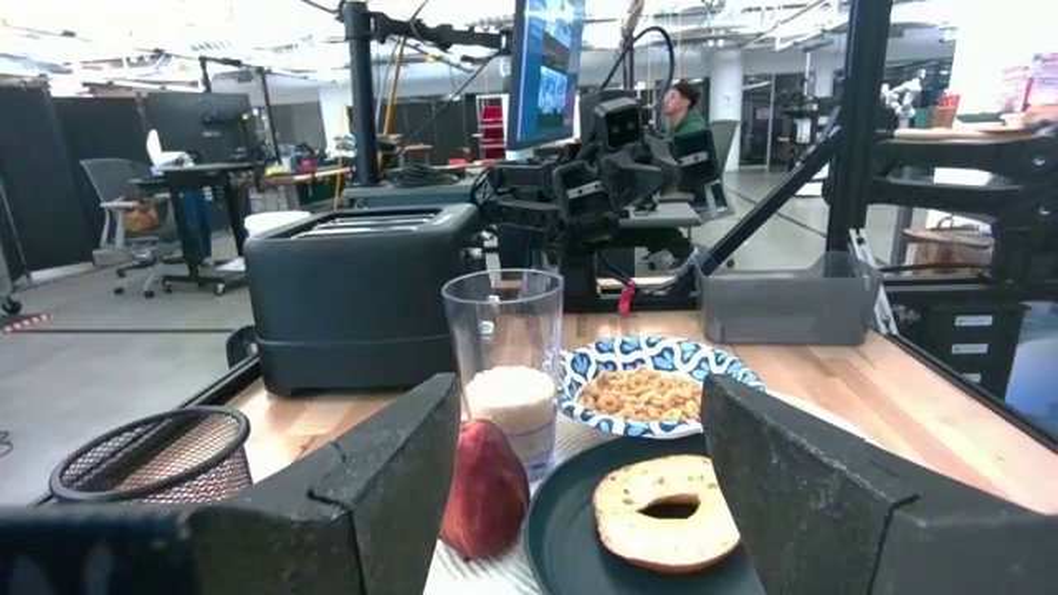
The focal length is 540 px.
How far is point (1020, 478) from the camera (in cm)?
37.0
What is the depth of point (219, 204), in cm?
463.2
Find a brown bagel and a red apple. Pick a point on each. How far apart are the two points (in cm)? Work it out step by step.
Brown bagel: pixel (673, 546), depth: about 29.6 cm
Red apple: pixel (486, 504), depth: about 31.7 cm
Gap in the image plane: about 10.7 cm
Depth gap = 31.7 - 29.6 = 2.1 cm
Distance = sqrt(gap in the image plane^2 + depth gap^2) = sqrt(10.7^2 + 2.1^2) = 10.9 cm
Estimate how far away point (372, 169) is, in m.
1.236
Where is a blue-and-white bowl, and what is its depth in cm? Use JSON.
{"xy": [663, 354], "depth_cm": 54.3}
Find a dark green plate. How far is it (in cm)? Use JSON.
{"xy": [579, 569], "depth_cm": 29.8}
